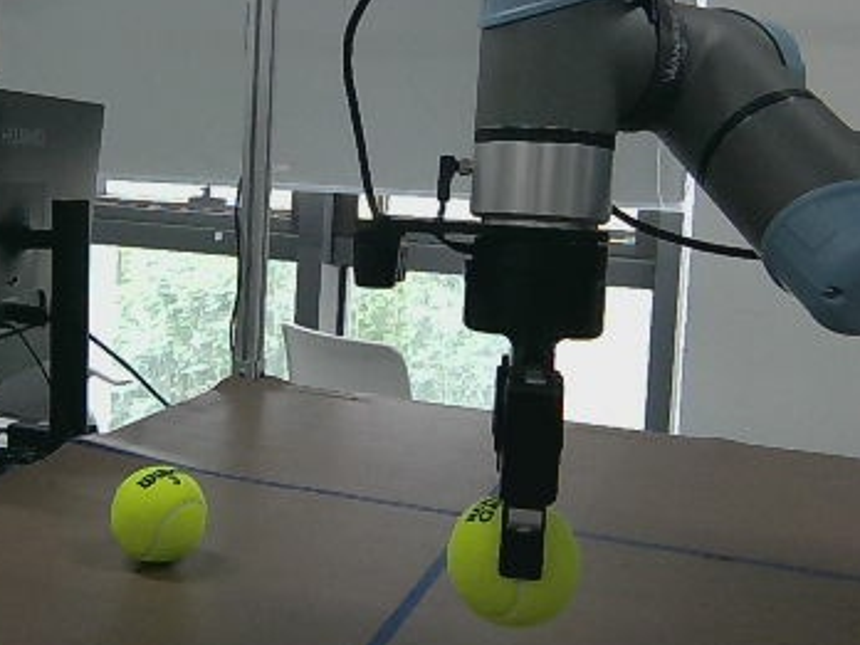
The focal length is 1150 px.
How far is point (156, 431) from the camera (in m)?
1.163
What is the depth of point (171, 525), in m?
0.799
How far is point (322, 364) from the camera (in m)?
2.167
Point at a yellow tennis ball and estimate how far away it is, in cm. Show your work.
Pixel: (156, 510)
Edge pixels: (159, 465), (159, 562)
Size in the image = 562 - 465 = 97 px
True size ≈ 6.6 cm
Depth = focal length × true size / size in the image = 1150 × 6.6 / 97 = 78.2 cm
